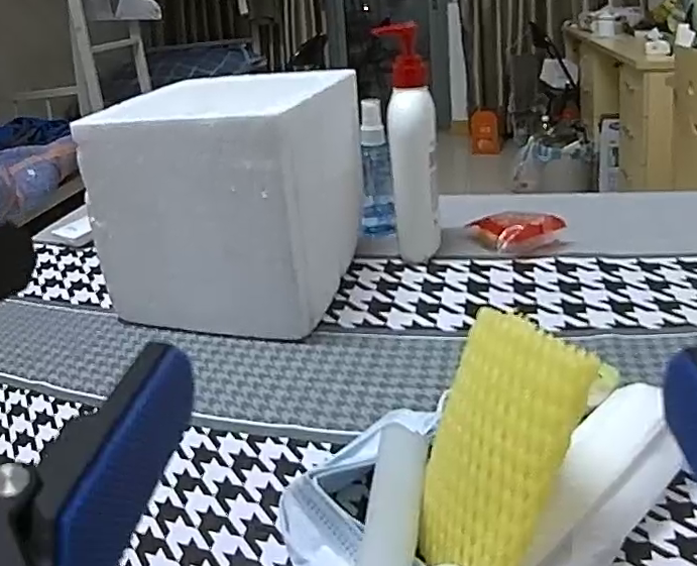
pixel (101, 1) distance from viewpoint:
2.0m
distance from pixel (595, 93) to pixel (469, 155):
1.0m
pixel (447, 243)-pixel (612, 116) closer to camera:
pixel (447, 243)
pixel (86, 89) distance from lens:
1.9m
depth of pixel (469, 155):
3.4m
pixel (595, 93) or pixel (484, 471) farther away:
pixel (595, 93)
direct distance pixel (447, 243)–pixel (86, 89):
1.7m
